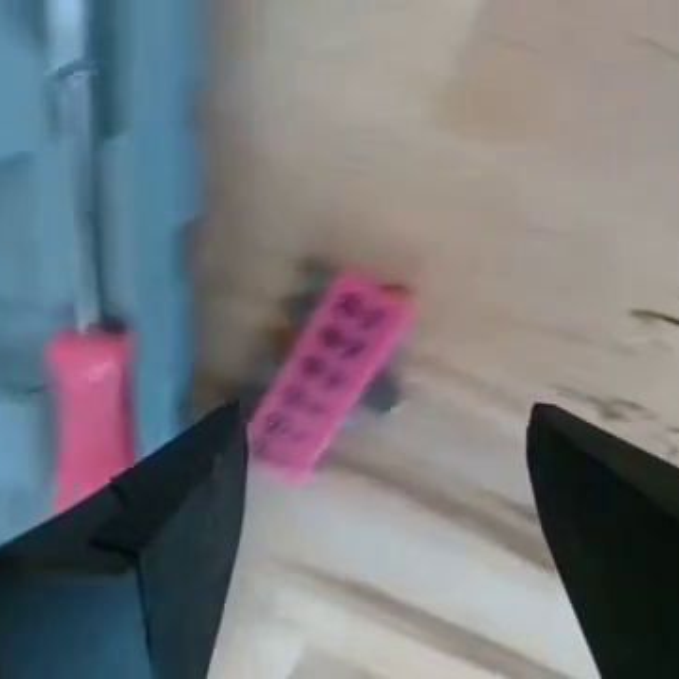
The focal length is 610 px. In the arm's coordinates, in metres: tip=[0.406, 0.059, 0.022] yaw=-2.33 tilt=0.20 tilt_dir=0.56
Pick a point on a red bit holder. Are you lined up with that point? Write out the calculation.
Red bit holder: at (351, 336)
Where the gripper would land: (419, 379)
Offset right in the image ≈ -0.014 m
Offset up in the image ≈ 0.012 m
Image right, in the arm's axes = (cos(yaw), sin(yaw)) = (cos(-2.33), sin(-2.33)) = (-0.688, -0.725)
Image up, in the arm's axes = (-sin(yaw), cos(yaw)) = (0.725, -0.688)
Move = offset right × image right + offset up × image up = -0.014 × (-0.688, -0.725) + 0.012 × (0.725, -0.688) = (0.018, 0.002) m
Target = tip + move = (0.406, 0.059) + (0.018, 0.002) = (0.424, 0.061) m
Distance to move = √(0.018² + 0.002²) = 0.018 m
Lined up (within 0.02 m)? 0.018 < 0.02, so yes
